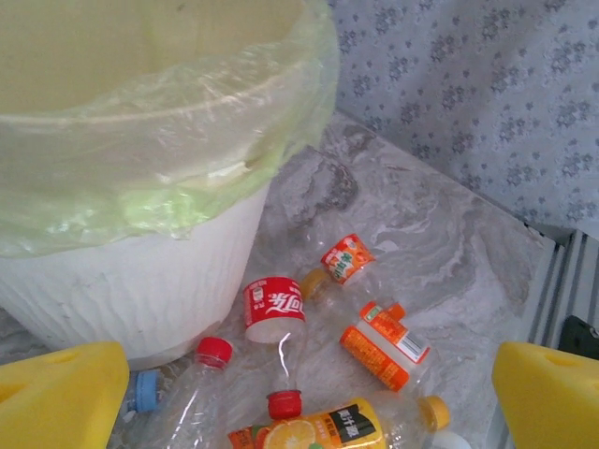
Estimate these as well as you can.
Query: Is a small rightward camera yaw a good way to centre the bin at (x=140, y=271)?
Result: no
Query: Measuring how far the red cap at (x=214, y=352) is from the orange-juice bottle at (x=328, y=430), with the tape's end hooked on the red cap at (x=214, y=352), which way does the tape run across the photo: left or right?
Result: right
